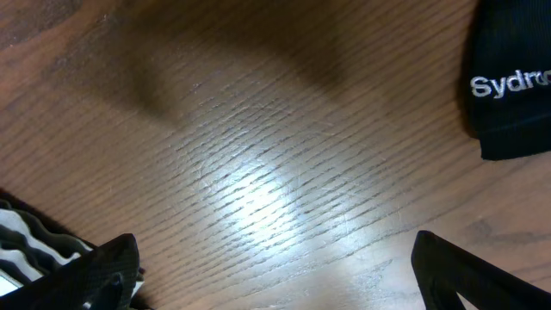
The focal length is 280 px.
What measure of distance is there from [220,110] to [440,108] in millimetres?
103

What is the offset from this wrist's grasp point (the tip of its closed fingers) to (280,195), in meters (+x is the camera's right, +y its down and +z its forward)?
(0.004, -0.013, 0.053)

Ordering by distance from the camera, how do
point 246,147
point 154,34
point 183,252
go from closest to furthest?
point 154,34
point 246,147
point 183,252

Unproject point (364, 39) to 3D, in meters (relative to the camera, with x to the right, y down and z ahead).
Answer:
(0.039, -0.049, 0.118)

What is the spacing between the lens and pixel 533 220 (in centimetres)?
15.8

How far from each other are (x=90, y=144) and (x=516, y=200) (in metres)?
0.225

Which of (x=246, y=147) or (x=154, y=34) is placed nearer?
(x=154, y=34)

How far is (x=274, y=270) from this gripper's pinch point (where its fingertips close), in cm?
8.2

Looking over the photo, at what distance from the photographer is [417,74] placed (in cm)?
12.5

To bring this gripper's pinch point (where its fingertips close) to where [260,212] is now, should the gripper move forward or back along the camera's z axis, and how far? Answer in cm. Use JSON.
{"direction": "forward", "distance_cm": 5.7}

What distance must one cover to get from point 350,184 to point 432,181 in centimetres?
4.3

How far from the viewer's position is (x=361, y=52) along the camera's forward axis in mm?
121

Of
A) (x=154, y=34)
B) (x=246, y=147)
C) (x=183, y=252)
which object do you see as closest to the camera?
(x=154, y=34)

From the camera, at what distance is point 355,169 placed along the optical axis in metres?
0.143

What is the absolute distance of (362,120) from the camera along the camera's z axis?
132mm

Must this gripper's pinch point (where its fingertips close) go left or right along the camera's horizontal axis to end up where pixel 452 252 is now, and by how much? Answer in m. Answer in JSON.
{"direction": "right", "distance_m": 0.051}

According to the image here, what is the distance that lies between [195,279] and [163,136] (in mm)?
93

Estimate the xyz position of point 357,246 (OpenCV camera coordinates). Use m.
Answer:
(0.049, 0.054, 0.162)

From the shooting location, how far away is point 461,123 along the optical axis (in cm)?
13.4

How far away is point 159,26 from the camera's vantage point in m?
0.115

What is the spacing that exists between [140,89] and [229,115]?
0.041 meters

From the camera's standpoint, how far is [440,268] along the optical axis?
7.8 cm

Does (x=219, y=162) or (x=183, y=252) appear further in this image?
(x=183, y=252)

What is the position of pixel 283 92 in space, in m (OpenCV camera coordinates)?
(0.005, -0.028, 0.127)

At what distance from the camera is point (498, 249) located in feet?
0.542

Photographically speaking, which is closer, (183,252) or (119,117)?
(119,117)
